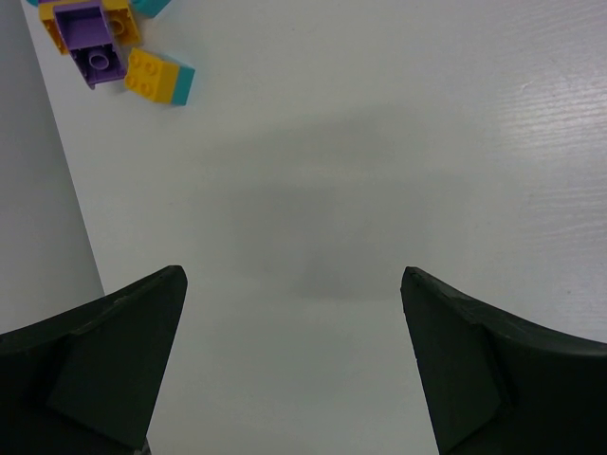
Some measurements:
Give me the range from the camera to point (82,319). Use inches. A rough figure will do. 4 inches.
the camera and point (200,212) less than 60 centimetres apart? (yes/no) Yes.
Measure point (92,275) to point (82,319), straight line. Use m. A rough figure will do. 0.47 metres.
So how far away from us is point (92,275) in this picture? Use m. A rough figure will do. 0.49 metres.
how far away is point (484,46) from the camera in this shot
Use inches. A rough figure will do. 9 inches.
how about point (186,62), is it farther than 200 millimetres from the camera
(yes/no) Yes.
